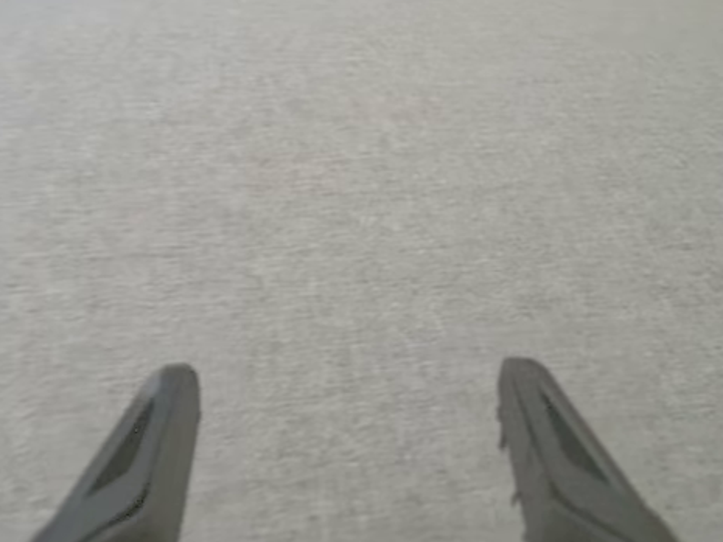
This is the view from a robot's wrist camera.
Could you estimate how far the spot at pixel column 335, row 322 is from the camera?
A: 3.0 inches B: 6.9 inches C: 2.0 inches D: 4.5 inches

B

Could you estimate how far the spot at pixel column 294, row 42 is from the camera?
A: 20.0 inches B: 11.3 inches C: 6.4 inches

B

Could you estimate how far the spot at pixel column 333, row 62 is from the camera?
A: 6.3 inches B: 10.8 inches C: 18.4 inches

B

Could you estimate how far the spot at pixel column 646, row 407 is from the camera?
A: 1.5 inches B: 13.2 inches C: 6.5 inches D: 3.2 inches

C

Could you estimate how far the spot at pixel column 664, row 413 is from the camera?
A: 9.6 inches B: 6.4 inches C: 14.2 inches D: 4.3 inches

B

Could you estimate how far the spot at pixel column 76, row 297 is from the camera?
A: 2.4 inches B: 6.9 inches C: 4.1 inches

B

